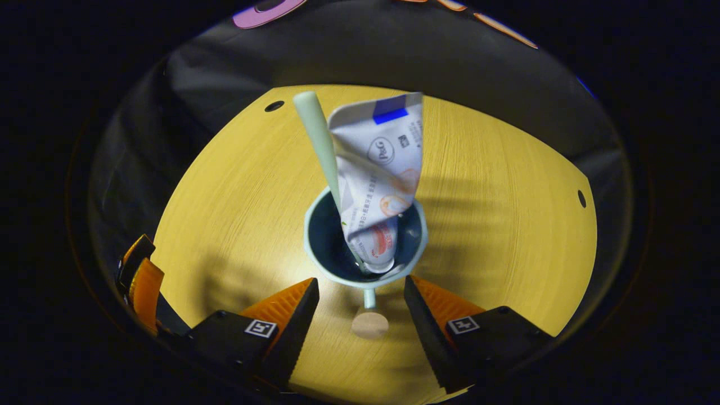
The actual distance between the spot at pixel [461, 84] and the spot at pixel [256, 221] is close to 47.6 centimetres.
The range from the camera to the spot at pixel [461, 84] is 23.3 centimetres.
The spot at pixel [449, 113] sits 32.5 centimetres from the camera.
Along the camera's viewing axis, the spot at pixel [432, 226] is 23.1 centimetres out.
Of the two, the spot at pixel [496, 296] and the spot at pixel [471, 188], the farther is the spot at pixel [471, 188].
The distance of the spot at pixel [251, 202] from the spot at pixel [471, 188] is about 36.3 centimetres.
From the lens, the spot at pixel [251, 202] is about 27.0 centimetres away.
